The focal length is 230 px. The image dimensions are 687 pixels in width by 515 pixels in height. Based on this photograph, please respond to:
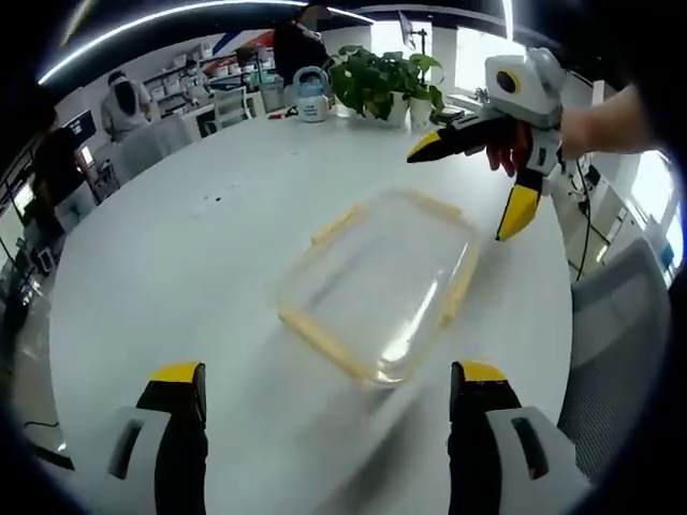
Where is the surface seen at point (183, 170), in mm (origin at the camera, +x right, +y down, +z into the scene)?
(-457, -263, 515)

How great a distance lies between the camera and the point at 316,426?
0.463 feet

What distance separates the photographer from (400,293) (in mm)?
223

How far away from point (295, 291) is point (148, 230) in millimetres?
350

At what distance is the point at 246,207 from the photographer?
1.114 feet

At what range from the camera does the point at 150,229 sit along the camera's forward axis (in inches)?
12.82

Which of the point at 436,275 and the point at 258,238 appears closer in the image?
the point at 436,275

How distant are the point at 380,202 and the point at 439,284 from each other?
0.532 feet

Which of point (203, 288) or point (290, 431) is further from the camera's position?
point (203, 288)

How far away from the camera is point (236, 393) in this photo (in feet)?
0.515

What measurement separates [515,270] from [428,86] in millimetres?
618

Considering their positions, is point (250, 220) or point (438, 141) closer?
point (438, 141)

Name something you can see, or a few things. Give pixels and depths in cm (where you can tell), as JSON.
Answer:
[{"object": "small kettle", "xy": [311, 97], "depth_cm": 63.2}, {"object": "clear plastic container", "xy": [379, 281]}, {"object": "grey chair", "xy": [612, 333]}, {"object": "round white table", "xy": [183, 247], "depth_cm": 28.4}, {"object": "potted plant", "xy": [381, 81], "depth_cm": 48.8}]

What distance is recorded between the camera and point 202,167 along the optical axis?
49.3 cm

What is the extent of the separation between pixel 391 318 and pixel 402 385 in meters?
0.066

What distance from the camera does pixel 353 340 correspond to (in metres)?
0.191

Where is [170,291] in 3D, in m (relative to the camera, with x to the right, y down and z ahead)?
(-0.214, 0.040, 0.229)

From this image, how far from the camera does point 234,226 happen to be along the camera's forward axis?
0.306 metres
